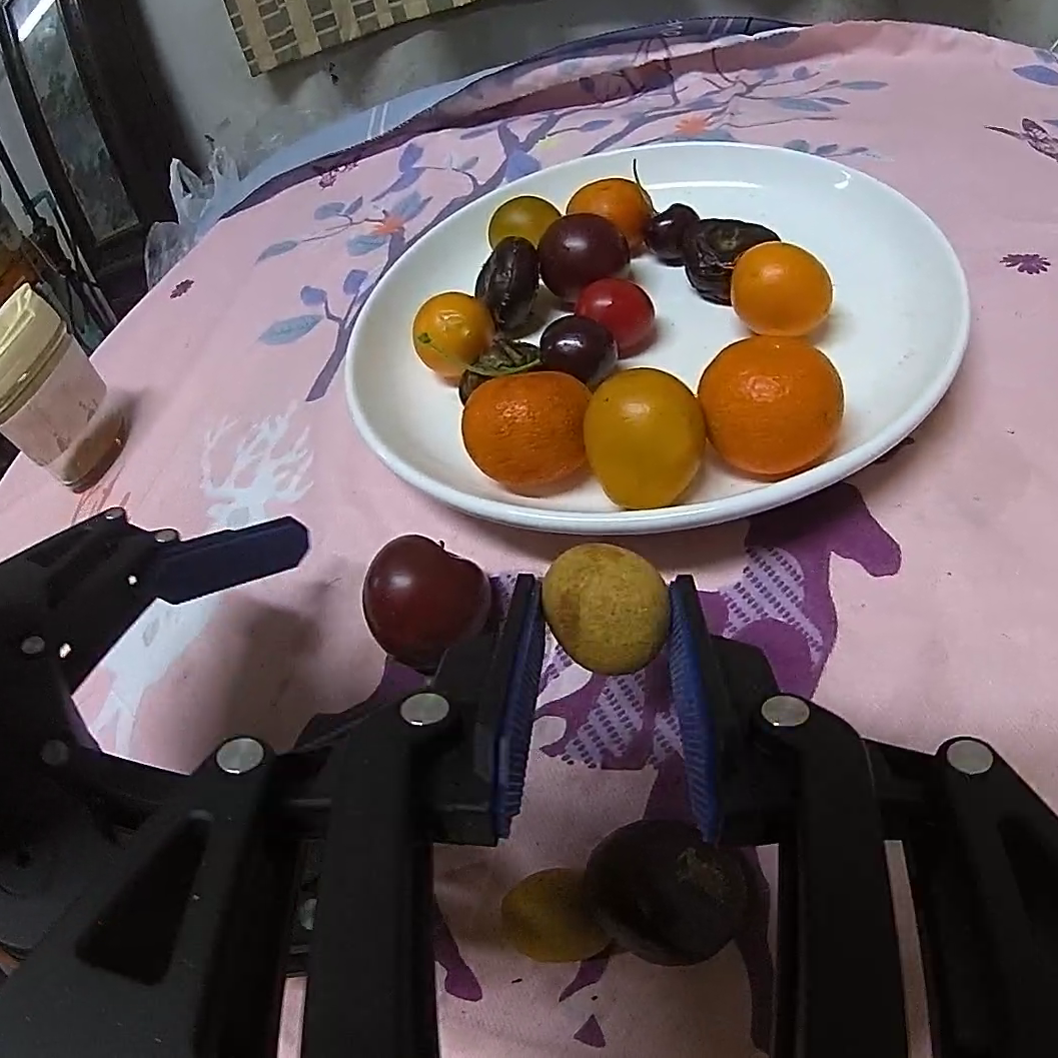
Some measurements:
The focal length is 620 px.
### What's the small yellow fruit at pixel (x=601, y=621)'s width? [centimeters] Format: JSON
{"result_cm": 2.4}

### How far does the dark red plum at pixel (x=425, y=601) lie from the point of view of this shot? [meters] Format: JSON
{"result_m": 0.160}

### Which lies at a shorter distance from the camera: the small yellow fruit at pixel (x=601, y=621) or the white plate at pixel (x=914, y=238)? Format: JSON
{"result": "small yellow fruit"}

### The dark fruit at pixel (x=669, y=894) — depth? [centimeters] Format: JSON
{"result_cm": 10.1}

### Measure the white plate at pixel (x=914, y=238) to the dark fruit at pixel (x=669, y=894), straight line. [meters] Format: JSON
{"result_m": 0.252}

